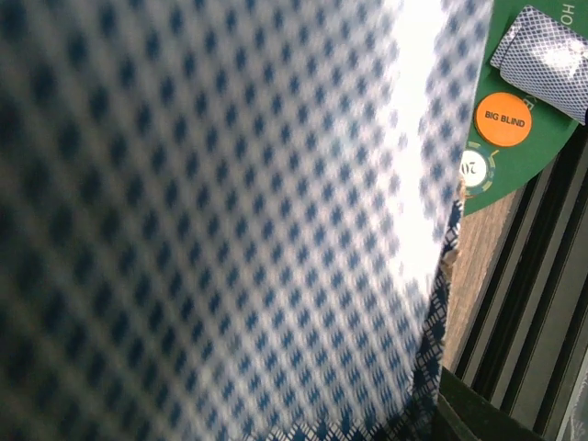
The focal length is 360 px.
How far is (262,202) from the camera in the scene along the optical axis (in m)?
0.05

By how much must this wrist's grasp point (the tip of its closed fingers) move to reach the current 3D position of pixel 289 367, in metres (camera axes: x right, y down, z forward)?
(-0.002, -0.013, -0.042)

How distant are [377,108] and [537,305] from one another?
0.32m

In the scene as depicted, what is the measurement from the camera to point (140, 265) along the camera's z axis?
4.2cm

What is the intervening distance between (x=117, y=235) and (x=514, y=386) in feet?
1.12

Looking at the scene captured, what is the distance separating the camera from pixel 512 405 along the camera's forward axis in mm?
285

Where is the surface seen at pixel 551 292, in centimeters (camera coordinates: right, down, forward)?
(21.2, 5.7, 29.7)

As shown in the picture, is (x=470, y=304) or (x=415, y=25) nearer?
(x=415, y=25)

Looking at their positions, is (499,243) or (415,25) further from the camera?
(499,243)

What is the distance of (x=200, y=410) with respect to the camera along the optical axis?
5.1 cm

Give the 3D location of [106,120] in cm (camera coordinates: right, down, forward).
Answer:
(-2.0, -1.1, 3.7)

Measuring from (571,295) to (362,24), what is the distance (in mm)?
346

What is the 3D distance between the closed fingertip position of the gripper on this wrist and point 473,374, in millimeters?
259

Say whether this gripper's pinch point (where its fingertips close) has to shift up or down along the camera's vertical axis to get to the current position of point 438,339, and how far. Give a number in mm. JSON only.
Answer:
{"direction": "up", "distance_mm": 16}

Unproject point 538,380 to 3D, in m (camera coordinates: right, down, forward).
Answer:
(0.196, 0.127, 0.288)

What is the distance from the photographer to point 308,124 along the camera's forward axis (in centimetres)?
4.7

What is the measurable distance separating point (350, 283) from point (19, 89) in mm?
44

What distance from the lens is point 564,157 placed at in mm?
314

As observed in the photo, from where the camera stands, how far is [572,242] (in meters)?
0.30

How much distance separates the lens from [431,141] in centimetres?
5.0

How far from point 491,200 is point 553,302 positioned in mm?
98

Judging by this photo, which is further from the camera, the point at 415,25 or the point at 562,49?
the point at 562,49

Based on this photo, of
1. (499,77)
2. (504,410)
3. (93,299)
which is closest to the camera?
(93,299)

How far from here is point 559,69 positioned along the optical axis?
30.7 centimetres

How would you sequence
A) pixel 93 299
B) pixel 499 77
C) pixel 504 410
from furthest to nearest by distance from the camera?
pixel 499 77
pixel 504 410
pixel 93 299

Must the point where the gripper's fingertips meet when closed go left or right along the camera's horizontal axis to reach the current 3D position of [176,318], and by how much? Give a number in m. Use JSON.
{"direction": "left", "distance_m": 0.016}
